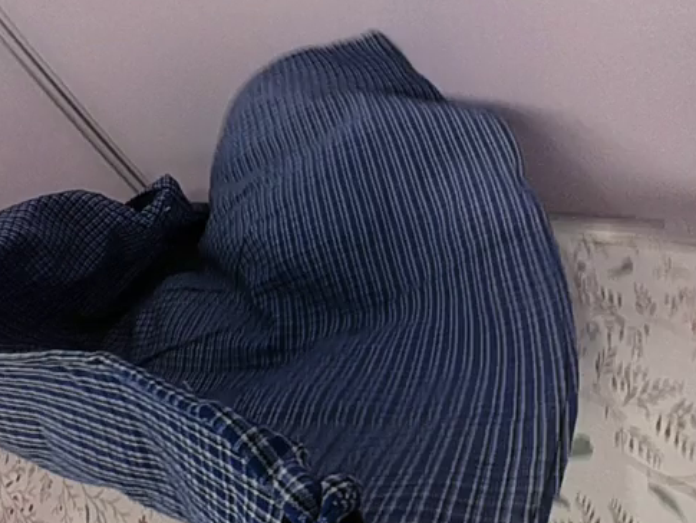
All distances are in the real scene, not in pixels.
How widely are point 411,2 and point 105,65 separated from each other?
52.6 cm

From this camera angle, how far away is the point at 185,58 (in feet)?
1.803

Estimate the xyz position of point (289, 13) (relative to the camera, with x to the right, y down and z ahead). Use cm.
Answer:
(-5.4, -23.6, 42.4)

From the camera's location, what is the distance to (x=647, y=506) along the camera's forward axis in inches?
11.24

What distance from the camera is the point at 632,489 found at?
0.300 metres

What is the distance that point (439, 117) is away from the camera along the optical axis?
14.90 inches

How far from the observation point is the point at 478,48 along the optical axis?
0.358m

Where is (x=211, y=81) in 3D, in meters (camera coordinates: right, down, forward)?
(-0.167, -0.223, 0.561)

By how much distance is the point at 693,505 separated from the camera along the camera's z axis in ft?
0.877

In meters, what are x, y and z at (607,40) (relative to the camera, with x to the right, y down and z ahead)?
(0.188, -0.156, 0.293)

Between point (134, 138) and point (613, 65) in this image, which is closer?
point (613, 65)

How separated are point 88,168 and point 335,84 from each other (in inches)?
25.29

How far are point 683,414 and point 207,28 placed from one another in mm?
598

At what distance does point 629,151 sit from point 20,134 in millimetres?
913

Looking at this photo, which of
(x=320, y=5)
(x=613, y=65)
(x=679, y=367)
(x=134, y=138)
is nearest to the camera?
(x=613, y=65)

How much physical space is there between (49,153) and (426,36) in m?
0.739

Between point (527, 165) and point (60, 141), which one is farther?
point (60, 141)

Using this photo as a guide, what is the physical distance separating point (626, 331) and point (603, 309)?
34mm

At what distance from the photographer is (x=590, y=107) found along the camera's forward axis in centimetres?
34.2

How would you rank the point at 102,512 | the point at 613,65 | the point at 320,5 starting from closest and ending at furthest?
1. the point at 613,65
2. the point at 320,5
3. the point at 102,512

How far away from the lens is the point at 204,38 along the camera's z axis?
0.505m

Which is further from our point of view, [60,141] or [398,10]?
[60,141]

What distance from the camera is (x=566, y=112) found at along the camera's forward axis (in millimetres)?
359
